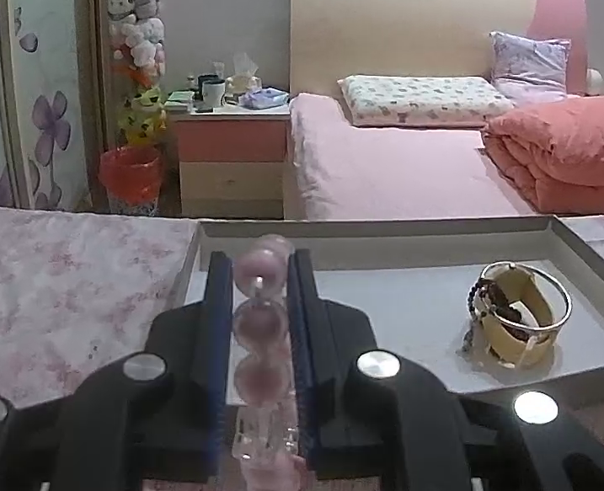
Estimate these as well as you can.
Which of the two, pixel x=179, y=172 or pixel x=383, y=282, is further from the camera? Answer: pixel x=179, y=172
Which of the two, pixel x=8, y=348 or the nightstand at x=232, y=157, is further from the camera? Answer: nightstand at x=232, y=157
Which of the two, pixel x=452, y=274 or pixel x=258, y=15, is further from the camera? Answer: pixel x=258, y=15
